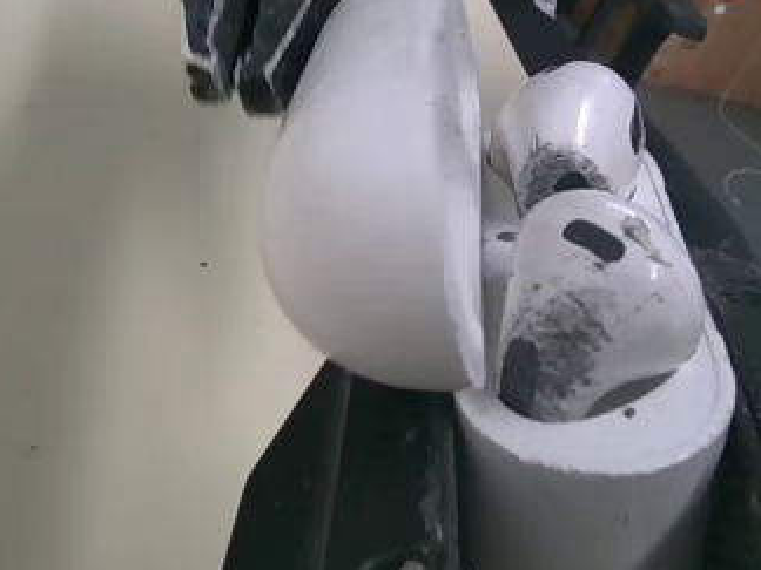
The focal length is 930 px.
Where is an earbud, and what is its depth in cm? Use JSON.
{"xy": [604, 308], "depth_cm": 6.3}
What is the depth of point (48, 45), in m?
0.27
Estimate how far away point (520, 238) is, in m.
0.07
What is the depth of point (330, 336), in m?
0.06
